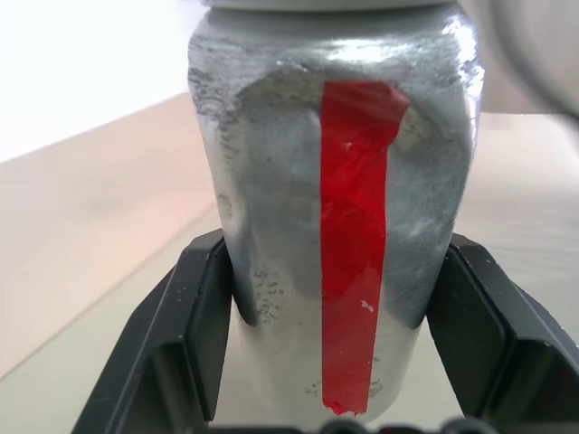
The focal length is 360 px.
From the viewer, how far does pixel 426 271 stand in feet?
0.236

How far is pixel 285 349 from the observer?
8.1 centimetres

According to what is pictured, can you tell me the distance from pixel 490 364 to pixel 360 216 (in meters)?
0.036

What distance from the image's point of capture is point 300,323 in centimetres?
7.5

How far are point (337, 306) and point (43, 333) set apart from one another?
0.787ft

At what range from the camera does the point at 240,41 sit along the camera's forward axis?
2.23 inches

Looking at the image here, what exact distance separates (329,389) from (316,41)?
7.7cm

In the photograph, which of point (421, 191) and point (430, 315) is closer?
point (421, 191)

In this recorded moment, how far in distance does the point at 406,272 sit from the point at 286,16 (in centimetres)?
5.0

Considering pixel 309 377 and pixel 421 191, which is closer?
pixel 421 191

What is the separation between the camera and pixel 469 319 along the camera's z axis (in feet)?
0.225

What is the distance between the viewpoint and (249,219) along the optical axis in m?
0.065

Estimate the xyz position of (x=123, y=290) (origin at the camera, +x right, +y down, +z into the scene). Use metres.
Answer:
(-0.122, 0.053, 0.259)

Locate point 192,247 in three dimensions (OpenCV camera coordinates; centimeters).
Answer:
(-2.2, 0.7, 8.1)

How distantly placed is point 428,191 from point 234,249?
0.127 feet

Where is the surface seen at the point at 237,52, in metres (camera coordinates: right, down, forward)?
(-0.008, -0.027, 0.057)

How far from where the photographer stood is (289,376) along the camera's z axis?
0.285ft

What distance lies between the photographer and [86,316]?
0.794 ft

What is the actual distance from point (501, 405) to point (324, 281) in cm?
4.0

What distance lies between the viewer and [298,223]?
0.062 m

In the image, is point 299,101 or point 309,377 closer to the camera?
point 299,101
